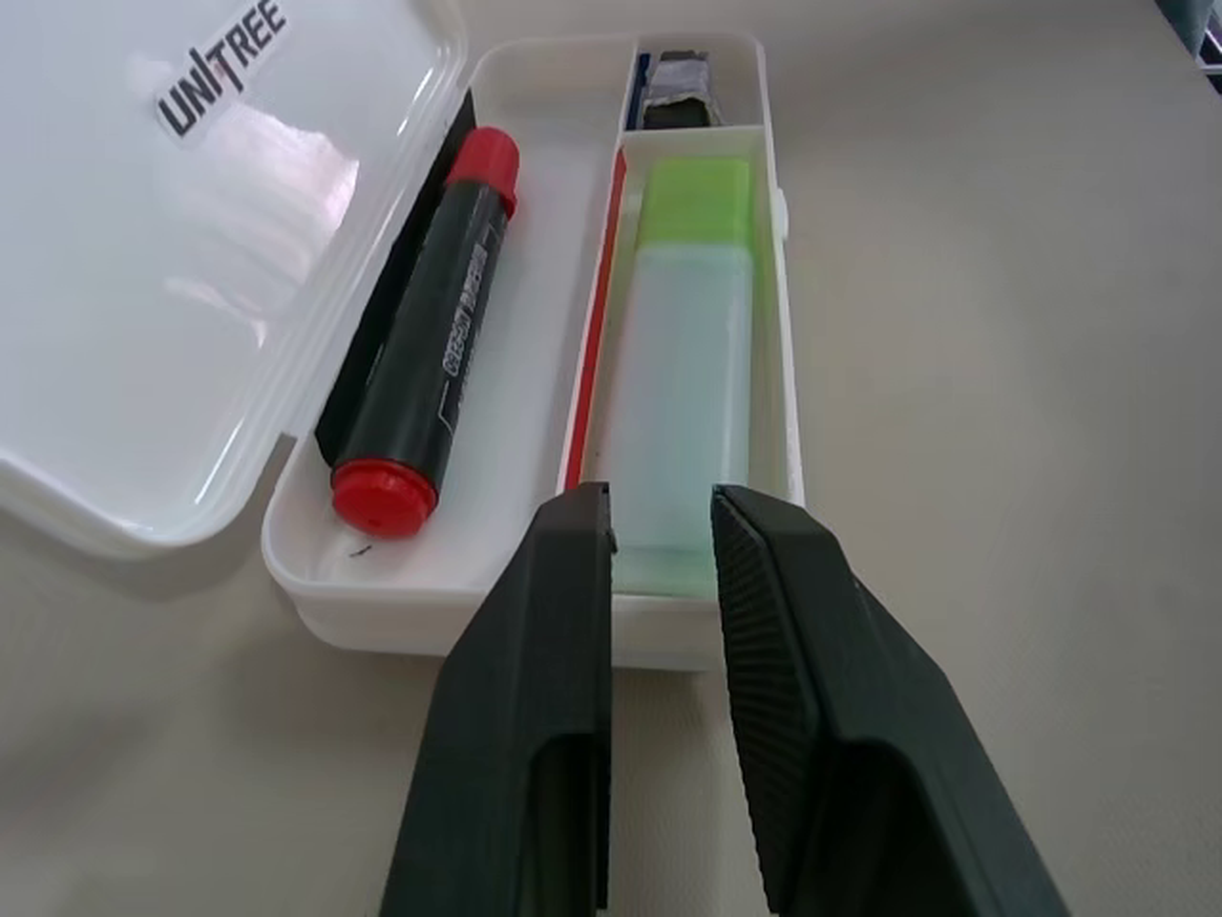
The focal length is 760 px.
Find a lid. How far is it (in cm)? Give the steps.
Location: (697, 199)
Opposite edges: (642, 202), (751, 202)
Apparent size = 751 - 642 = 109 px
Actual size ≈ 2.3 cm
Depth = focal length · actual size / apparent size = 760 · 2.3 / 109 = 16.0 cm
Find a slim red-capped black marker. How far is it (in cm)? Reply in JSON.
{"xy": [388, 472], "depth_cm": 12.4}
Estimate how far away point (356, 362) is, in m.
0.142
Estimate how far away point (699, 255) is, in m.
0.147
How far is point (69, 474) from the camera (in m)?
0.100
